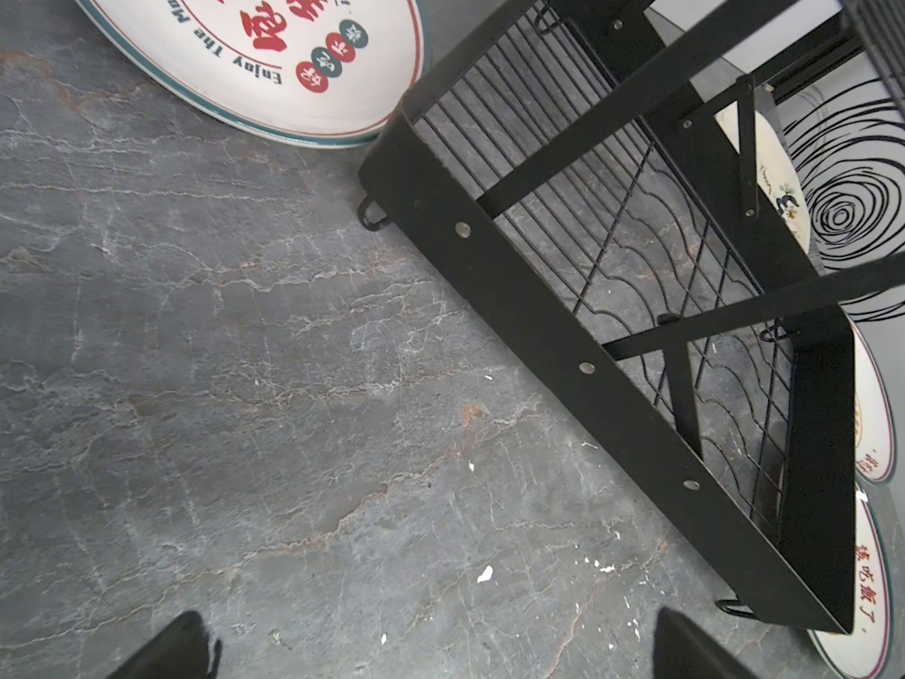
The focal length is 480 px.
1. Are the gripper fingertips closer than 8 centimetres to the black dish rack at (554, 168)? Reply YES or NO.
NO.
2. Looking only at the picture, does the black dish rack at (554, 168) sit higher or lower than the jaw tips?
Higher.
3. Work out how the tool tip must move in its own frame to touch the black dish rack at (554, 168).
Right 5.1 centimetres, then up 6.5 centimetres, then forward 14.4 centimetres.
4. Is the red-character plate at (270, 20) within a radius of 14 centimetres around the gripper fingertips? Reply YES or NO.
NO.
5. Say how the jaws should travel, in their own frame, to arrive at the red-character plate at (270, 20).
Left 8.7 centimetres, then up 12.5 centimetres, then forward 25.5 centimetres.
